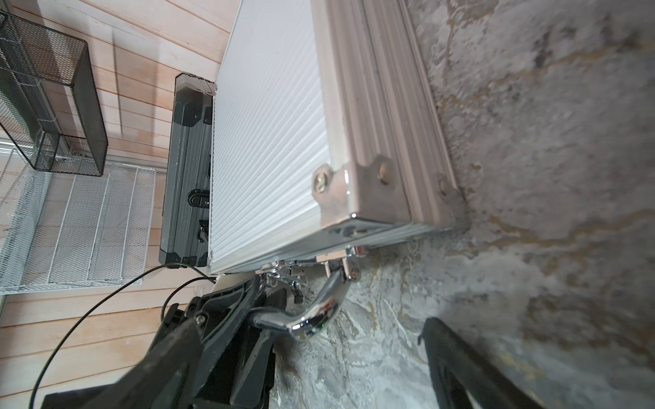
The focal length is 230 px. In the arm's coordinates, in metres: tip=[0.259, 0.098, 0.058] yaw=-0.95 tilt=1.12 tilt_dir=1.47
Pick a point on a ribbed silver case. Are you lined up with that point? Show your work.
Ribbed silver case: at (270, 148)
Spot straight below the gripper: (393, 314)
Offset right in the image ≈ -0.023 m
Offset up in the image ≈ 0.080 m
Image right, in the arm's axes = (cos(yaw), sin(yaw)) = (cos(-0.95), sin(-0.95)) = (0.582, -0.813)
Image up, in the arm's axes = (-sin(yaw), cos(yaw)) = (0.813, 0.582)
Move = offset right × image right + offset up × image up = -0.023 × (0.582, -0.813) + 0.080 × (0.813, 0.582) = (0.052, 0.065) m
Goal = tip + move = (0.259, 0.098) + (0.052, 0.065) = (0.311, 0.163) m
Length of the move = √(0.052² + 0.065²) = 0.083 m
Lined up (within 0.02 m)? 0.083 ≥ 0.02, so no
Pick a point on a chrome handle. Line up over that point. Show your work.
Chrome handle: at (311, 311)
Spot straight below the gripper: (393, 314)
Offset right in the image ≈ -0.017 m
Offset up in the image ≈ 0.004 m
Image right, in the arm's axes = (cos(yaw), sin(yaw)) = (cos(-0.95), sin(-0.95)) = (0.582, -0.813)
Image up, in the arm's axes = (-sin(yaw), cos(yaw)) = (0.813, 0.582)
Move = offset right × image right + offset up × image up = -0.017 × (0.582, -0.813) + 0.004 × (0.813, 0.582) = (-0.007, 0.016) m
Goal = tip + move = (0.259, 0.098) + (-0.007, 0.016) = (0.252, 0.114) m
Length of the move = √((-0.007)² + 0.016²) = 0.017 m
Lined up to begin with (within 0.02 m)? 0.017 < 0.02, so yes
